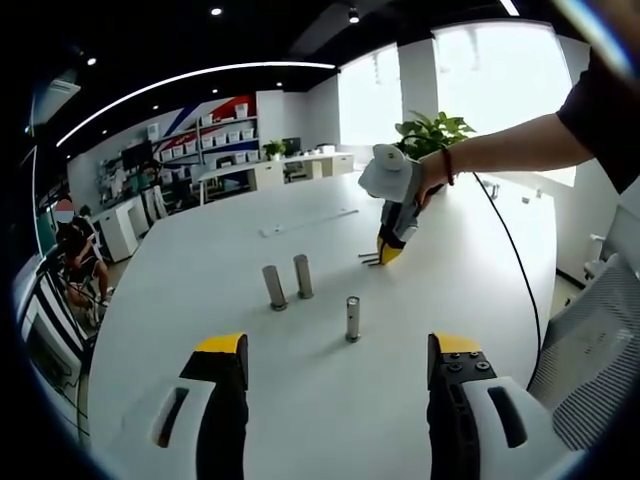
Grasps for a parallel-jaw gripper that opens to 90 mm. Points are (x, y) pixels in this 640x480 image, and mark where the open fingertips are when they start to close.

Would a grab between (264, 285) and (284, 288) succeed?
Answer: Yes

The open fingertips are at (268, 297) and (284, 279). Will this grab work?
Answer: Yes

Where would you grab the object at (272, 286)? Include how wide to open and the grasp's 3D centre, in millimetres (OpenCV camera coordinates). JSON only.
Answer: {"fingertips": [[259, 291], [288, 284]], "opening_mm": 41, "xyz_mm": [-79, 60, 275]}

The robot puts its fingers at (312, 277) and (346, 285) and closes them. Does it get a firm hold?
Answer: No

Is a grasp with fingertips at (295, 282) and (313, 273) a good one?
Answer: Yes

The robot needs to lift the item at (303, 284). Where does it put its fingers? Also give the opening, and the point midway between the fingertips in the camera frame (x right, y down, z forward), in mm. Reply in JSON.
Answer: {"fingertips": [[289, 278], [316, 274]], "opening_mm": 40, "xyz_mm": [-42, 47, 296]}

